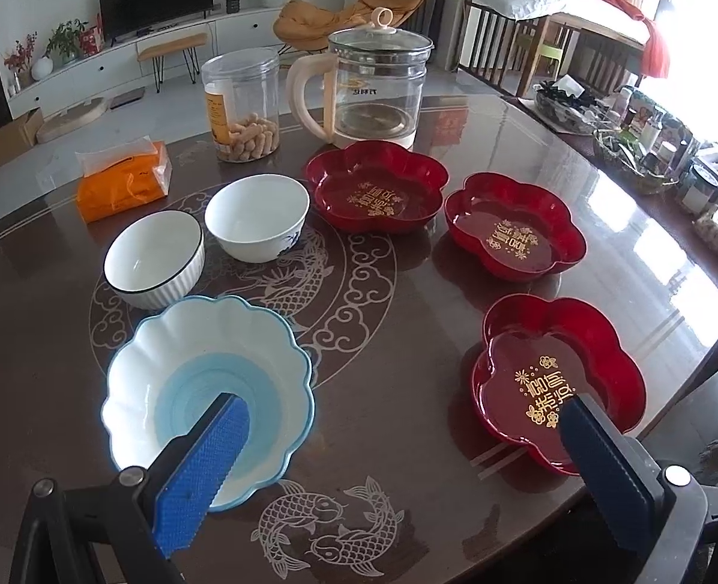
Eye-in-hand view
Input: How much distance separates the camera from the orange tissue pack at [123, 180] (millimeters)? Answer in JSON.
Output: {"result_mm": 426}
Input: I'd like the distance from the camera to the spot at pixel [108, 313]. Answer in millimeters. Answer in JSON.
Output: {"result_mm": 345}
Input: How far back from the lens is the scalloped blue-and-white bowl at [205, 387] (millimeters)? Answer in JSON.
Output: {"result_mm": 293}
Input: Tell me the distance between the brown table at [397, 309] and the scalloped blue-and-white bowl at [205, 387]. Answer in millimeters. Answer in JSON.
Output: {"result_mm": 196}
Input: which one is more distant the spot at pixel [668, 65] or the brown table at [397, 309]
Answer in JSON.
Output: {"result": "spot at pixel [668, 65]"}
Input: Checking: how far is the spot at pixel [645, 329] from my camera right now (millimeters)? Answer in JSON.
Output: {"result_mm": 351}
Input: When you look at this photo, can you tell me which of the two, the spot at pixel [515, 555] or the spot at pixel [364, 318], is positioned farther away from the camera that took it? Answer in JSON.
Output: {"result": "spot at pixel [364, 318]"}
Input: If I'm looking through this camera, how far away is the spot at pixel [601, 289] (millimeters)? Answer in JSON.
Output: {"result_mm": 388}
